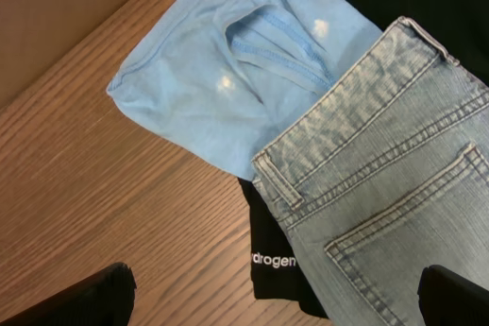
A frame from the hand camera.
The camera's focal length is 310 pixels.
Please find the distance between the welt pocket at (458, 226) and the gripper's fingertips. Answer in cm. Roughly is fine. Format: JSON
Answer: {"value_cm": 18}
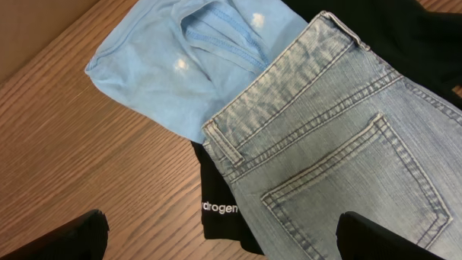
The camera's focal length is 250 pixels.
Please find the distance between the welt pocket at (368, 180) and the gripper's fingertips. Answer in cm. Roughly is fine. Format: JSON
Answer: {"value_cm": 18}
